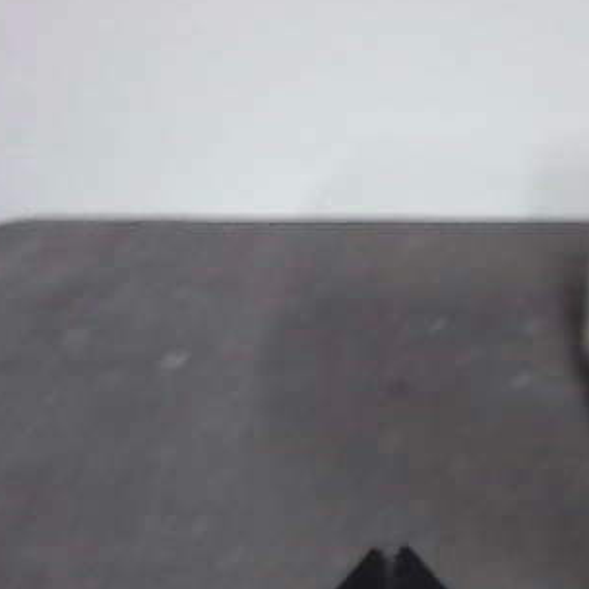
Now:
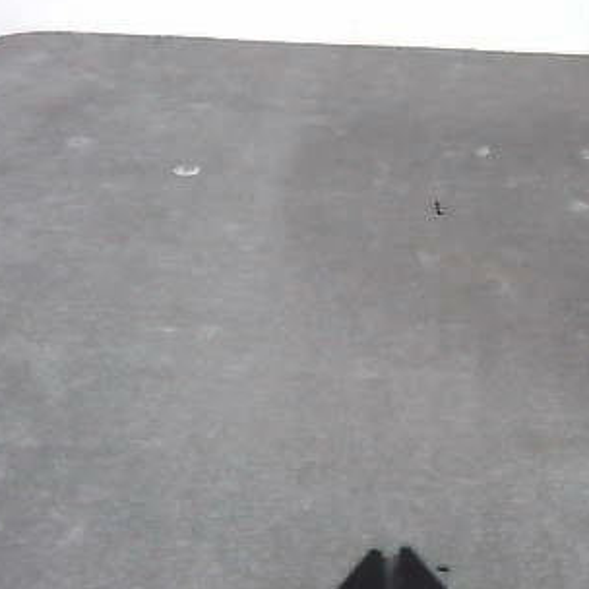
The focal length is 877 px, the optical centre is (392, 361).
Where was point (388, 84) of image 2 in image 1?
[351, 260]
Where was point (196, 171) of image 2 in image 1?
[183, 360]
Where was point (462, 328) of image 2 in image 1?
[424, 511]
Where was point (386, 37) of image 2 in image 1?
[348, 212]
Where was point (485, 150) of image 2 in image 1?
[439, 325]
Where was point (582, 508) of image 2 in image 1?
out of view
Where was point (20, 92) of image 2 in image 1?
[18, 284]
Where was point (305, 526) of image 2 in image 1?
out of view
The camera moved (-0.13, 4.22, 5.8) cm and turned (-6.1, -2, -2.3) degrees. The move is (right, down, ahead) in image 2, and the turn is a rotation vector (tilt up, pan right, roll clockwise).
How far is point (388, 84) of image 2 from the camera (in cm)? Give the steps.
In image 1: (351, 260)
Lens distortion: small
Without the rotation = (351, 260) rotated by (6.1, 2, 2.3) degrees = (387, 163)
Parallax in y = 163 − 84 = 79 px
Pixels from centre = 163 − 361 = -198 px
Depth = (focal length × move down − pixels from centre × move ahead) ÷ parallax = (877 × 4.22 − (-198) × 5.8) ÷ 79 = (3700.94 − (-1148.4)) ÷ 79 = 4849.34 ÷ 79 = 61.4 cm
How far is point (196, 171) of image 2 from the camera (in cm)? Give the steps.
In image 1: (183, 360)
Lens distortion: small
Without the rotation = (183, 360) rotated by (6.1, 2, 2.3) degrees = (216, 259)
Parallax in y = 259 − 171 = 88 px
Pixels from centre = 259 − 361 = -102 px
Depth = (focal length × move down − pixels from centre × move ahead) ÷ parallax = (877 × 4.22 − (-102) × 5.8) ÷ 88 = (3700.94 − (-591.6)) ÷ 88 = 4292.54 ÷ 88 = 48.8 cm
